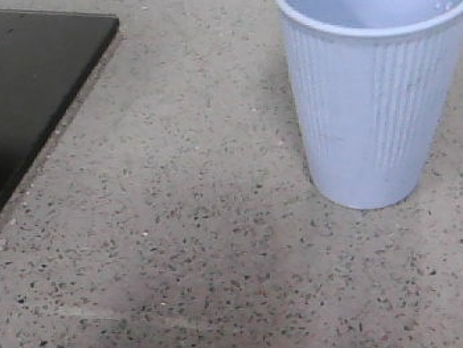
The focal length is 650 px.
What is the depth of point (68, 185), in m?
0.358
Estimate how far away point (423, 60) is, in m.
0.250
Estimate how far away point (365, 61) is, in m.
0.248
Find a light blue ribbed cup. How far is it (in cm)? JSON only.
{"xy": [375, 5], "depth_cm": 30.9}
